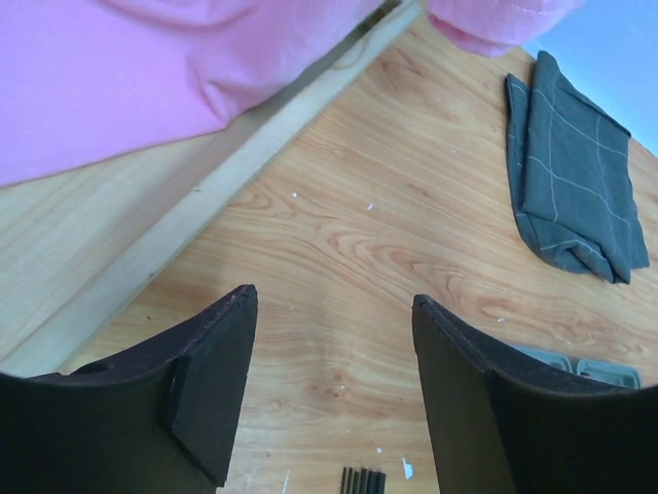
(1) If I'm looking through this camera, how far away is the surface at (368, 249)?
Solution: 30.4 cm
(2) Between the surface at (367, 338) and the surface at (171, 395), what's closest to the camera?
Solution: the surface at (171, 395)
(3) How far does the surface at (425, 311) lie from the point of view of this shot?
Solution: 12.7 cm
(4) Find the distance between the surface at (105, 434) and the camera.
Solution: 5.6 cm
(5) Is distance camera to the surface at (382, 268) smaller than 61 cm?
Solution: yes
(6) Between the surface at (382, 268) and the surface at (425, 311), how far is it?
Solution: 18.0 cm
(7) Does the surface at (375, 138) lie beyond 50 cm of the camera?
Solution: no
